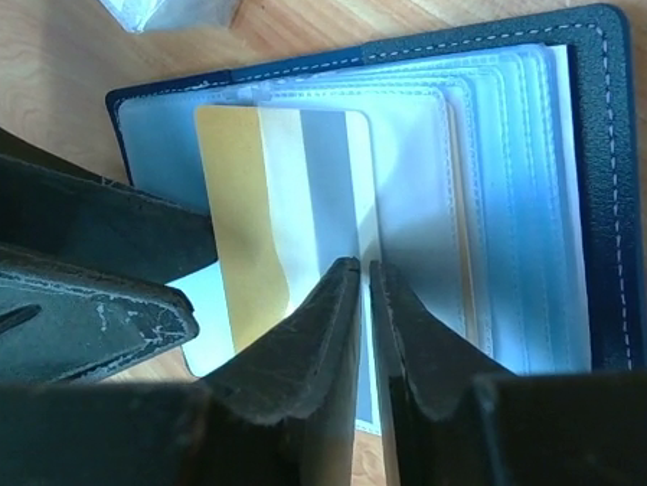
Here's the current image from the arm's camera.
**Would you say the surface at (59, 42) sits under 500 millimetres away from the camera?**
yep

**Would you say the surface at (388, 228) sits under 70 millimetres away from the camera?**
nope

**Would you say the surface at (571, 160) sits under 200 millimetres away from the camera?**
yep

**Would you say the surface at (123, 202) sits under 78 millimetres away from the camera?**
nope

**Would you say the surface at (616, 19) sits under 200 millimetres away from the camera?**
yep

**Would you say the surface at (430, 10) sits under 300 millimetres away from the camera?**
yep

